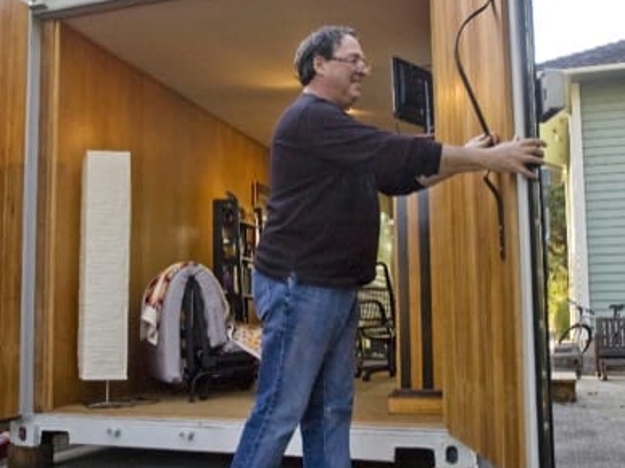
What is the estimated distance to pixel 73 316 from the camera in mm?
4208

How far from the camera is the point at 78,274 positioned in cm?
426

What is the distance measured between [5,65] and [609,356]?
7.91 m

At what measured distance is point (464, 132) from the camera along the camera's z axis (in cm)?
249

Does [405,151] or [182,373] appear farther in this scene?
[182,373]

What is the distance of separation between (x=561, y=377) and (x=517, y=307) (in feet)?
16.4

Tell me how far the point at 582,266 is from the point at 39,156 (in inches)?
333

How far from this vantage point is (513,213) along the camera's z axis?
1960 mm

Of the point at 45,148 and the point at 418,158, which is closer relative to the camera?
the point at 418,158

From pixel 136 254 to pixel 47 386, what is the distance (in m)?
1.50

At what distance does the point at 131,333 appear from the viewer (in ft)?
17.0

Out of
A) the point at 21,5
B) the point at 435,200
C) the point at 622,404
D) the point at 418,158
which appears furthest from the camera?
the point at 622,404

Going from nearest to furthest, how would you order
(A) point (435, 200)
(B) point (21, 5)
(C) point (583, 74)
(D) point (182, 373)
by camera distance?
(A) point (435, 200)
(B) point (21, 5)
(D) point (182, 373)
(C) point (583, 74)

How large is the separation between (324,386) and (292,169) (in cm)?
63

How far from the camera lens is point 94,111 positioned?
4.60m

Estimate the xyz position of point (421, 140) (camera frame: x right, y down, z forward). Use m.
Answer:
(0.28, -0.24, 1.99)

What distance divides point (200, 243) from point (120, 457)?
238 cm

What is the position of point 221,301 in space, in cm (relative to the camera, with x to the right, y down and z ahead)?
(-58, 44, 500)

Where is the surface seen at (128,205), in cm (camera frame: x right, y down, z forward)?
(-104, -16, 441)

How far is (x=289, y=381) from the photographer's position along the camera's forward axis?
212 cm

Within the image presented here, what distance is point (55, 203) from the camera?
3966 millimetres

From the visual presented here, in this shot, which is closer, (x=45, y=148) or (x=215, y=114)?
(x=45, y=148)

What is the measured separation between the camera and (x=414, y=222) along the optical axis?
3.50 meters
